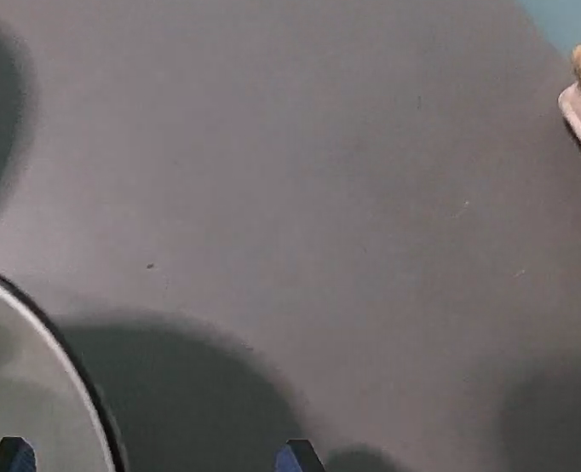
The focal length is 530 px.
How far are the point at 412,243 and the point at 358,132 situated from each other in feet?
0.133

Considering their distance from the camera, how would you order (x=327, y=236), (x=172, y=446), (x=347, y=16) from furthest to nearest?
(x=347, y=16), (x=327, y=236), (x=172, y=446)

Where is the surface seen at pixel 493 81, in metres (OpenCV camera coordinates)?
(0.080, -0.060, 0.186)

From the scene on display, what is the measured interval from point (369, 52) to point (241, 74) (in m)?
0.048

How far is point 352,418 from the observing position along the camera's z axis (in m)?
0.151

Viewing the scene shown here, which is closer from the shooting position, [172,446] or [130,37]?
[172,446]

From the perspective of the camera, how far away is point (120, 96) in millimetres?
172

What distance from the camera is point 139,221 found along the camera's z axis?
161 mm

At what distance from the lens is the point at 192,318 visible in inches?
6.09

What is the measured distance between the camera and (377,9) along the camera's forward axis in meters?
0.190

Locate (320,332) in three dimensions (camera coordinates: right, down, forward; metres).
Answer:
(0.009, 0.029, 0.157)

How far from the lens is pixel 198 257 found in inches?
6.29

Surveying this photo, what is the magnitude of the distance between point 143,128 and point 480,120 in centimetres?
11.9

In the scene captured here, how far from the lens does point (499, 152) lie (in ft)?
0.584

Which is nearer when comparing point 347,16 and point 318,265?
point 318,265

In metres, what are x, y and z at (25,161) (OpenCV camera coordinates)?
(-0.089, -0.028, 0.164)

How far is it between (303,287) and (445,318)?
0.047m

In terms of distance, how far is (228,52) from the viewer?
180 millimetres

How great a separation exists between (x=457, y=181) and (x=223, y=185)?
7.9cm

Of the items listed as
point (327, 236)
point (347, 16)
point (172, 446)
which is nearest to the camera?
point (172, 446)

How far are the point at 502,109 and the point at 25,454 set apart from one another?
187mm

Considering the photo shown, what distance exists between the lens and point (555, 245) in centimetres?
17.1

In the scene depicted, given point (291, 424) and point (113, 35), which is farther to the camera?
point (113, 35)
